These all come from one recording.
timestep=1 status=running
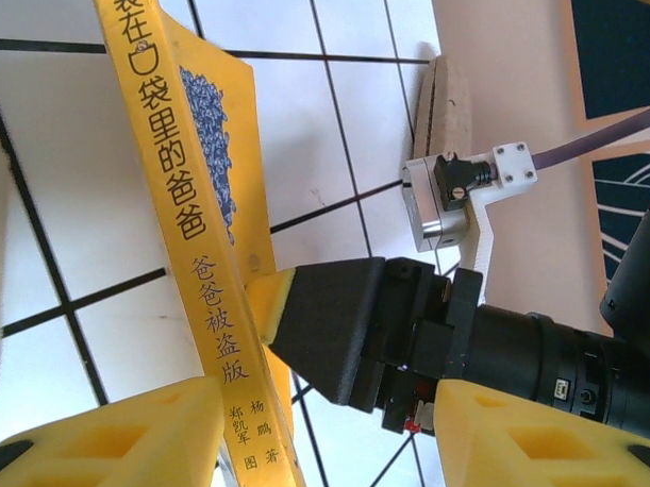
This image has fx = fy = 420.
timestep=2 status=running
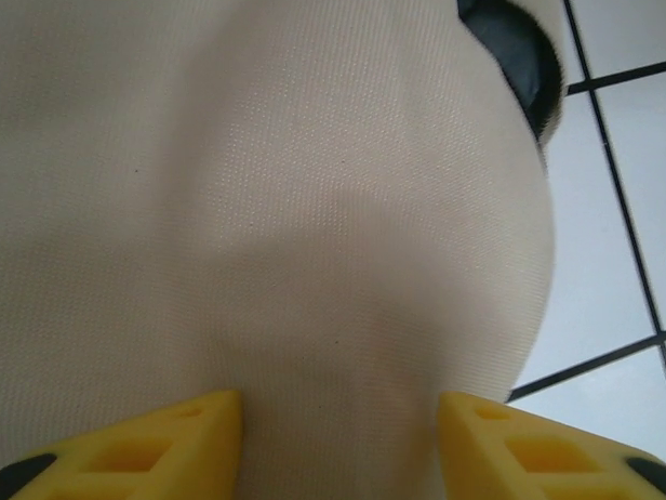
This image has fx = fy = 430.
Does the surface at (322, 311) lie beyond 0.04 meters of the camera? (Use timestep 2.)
Yes

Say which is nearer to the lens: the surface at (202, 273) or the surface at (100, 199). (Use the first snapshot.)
surface at (202, 273)

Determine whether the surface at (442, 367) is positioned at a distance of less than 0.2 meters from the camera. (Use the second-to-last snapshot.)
Yes

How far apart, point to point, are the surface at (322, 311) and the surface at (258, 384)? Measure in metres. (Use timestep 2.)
0.022

